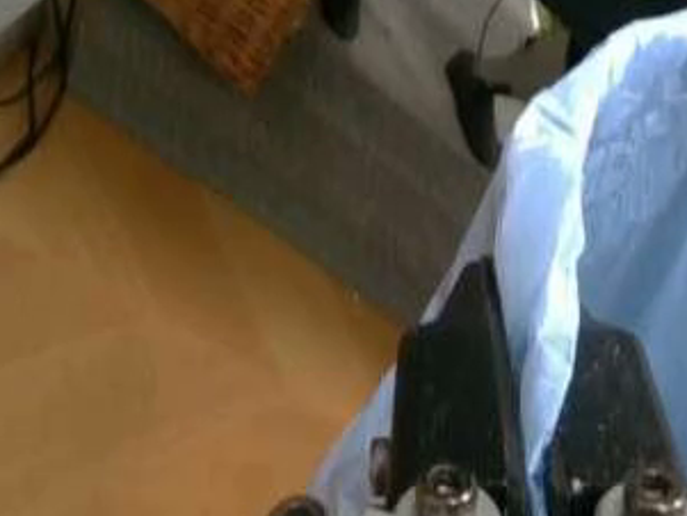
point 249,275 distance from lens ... 1.082 m.
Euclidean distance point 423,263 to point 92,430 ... 0.497 m.
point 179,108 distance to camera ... 1.055 m.
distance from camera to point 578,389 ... 0.104 m.
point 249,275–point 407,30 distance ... 0.524 m.
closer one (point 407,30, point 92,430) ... Point 92,430.
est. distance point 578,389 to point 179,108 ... 0.999 m.
